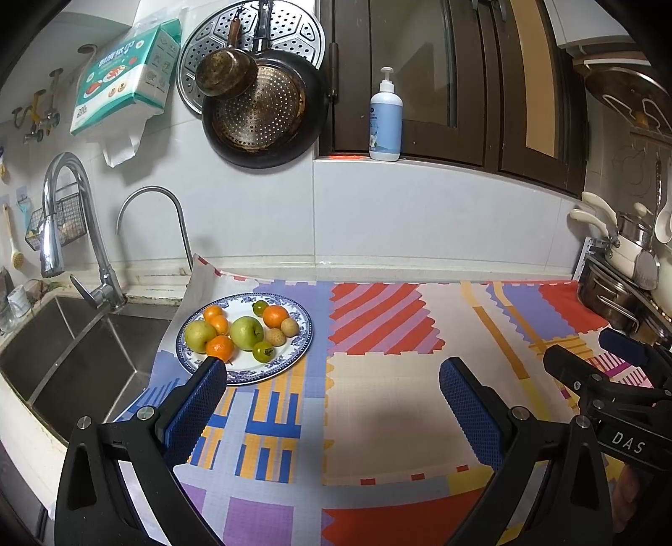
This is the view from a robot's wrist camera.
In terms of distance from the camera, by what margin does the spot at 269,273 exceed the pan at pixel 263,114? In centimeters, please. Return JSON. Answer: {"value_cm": 18}
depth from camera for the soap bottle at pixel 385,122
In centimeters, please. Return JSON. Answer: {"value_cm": 39}
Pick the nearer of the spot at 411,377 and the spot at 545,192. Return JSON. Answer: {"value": "spot at 411,377"}
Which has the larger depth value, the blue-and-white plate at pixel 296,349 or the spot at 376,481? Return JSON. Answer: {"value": "blue-and-white plate at pixel 296,349"}
